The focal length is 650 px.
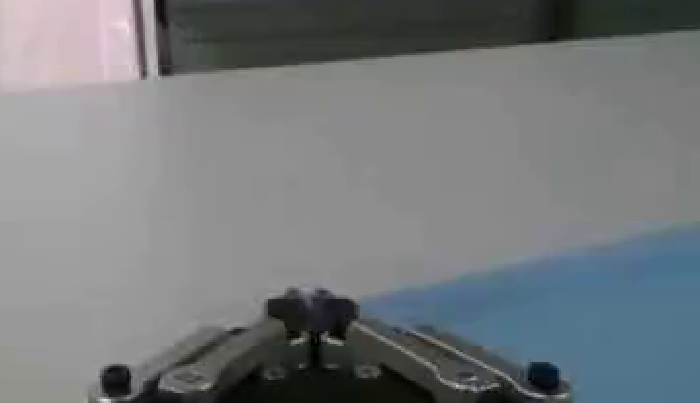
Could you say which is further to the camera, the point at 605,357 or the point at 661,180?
the point at 661,180

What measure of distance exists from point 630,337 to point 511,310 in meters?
0.039

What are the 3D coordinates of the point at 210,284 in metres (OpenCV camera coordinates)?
(-0.053, 0.031, 0.240)

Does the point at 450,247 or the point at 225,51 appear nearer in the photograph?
the point at 450,247

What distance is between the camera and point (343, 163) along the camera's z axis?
32.6cm

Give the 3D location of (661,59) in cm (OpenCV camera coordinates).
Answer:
(22.1, -10.3, 48.4)

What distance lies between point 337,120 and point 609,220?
149 millimetres

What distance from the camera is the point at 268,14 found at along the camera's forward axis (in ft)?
4.183

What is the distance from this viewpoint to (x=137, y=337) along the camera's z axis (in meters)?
0.215

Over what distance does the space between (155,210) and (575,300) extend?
17.3 centimetres

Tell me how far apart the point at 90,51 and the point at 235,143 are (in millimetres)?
1226

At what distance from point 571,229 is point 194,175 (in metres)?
0.171

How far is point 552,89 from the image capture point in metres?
0.426

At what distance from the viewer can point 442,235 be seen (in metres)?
0.279

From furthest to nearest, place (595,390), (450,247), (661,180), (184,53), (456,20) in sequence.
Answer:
1. (456,20)
2. (184,53)
3. (661,180)
4. (450,247)
5. (595,390)

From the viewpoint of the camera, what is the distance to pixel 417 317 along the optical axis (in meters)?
0.234

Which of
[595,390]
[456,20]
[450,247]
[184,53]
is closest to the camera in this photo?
[595,390]

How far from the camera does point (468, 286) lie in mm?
251

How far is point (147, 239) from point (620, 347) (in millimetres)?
178

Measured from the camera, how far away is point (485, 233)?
28.3 centimetres

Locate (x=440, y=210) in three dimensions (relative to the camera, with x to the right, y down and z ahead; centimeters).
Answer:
(3.9, 0.3, 29.5)

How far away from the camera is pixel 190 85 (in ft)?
1.320

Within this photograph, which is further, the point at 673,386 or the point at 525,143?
the point at 525,143
